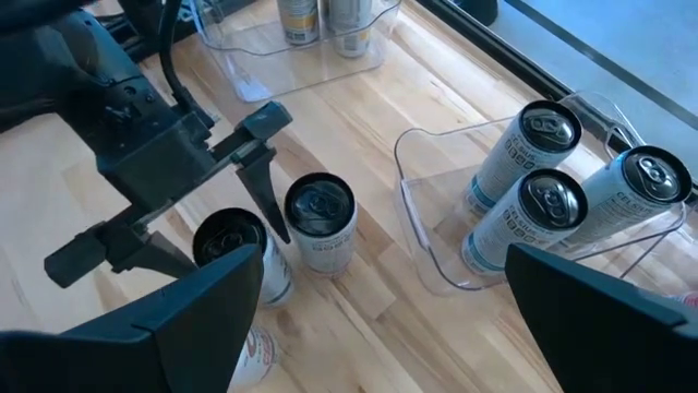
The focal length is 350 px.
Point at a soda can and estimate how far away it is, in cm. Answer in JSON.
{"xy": [539, 141], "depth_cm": 29.7}
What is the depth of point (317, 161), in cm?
46.3
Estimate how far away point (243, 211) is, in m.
0.27
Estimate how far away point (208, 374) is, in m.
0.07
